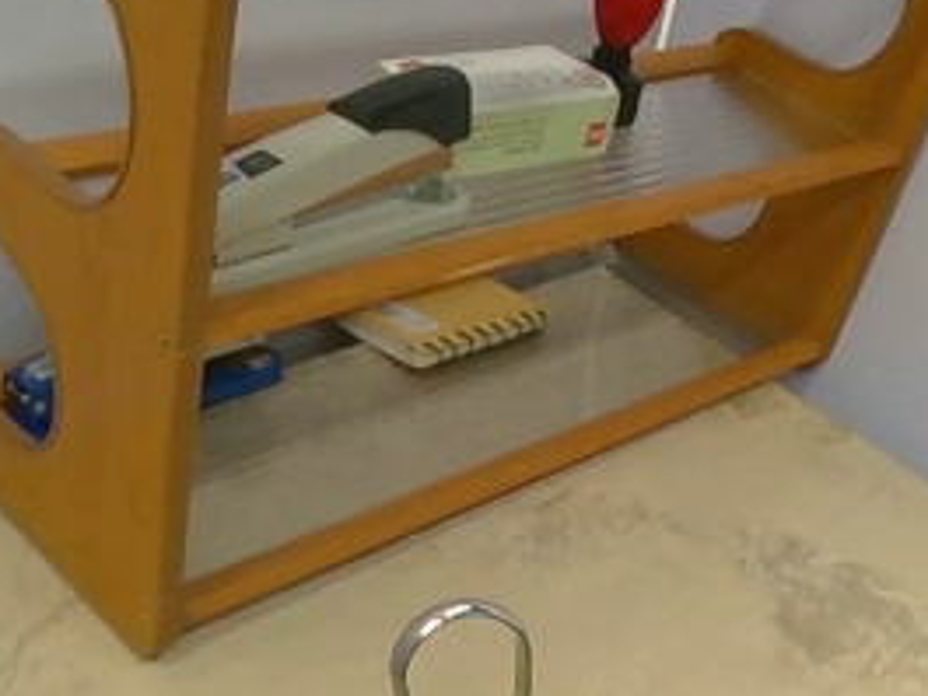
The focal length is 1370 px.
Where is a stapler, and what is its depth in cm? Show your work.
Position in the image: (383, 131)
Opposite edges: (326, 112), (364, 250)
Size in the image = sqrt((364 - 326)^2 + (250 - 112)^2) = 143 px
Real size: about 5.5 cm
Depth = focal length * real size / size in the image = 1370 * 5.5 / 143 = 52.7 cm
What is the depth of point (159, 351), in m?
0.467
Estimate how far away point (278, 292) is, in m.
0.500
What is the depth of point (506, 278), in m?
0.868
